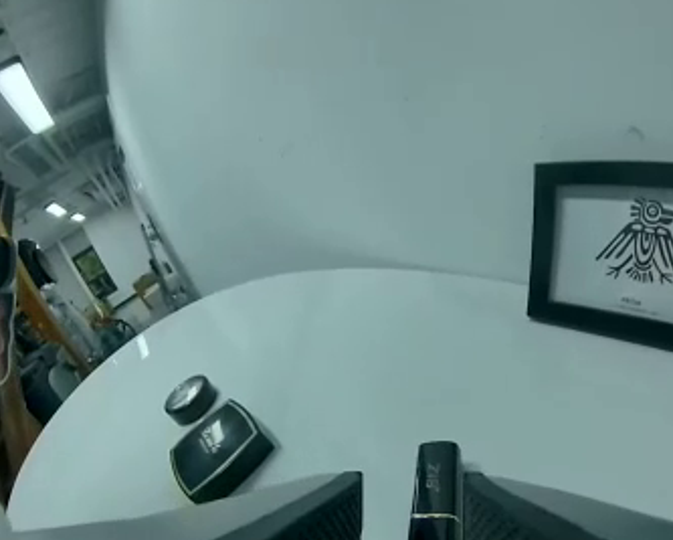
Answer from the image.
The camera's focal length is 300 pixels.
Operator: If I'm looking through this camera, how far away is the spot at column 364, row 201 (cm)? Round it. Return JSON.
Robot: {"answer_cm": 37}
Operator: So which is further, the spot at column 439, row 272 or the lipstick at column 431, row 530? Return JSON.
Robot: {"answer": "spot at column 439, row 272"}
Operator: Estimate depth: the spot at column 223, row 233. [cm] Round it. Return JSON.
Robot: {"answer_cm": 102}
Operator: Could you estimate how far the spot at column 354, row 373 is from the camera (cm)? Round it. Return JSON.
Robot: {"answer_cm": 23}
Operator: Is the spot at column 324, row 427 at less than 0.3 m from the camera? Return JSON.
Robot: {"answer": true}
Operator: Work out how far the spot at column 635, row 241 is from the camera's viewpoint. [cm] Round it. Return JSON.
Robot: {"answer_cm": 13}
